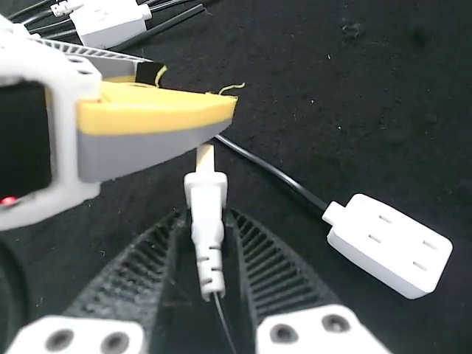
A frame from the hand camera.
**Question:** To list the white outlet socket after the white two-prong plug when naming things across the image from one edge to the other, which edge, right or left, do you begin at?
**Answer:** left

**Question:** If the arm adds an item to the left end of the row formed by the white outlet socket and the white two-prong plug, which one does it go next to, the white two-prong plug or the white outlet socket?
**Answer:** the white two-prong plug

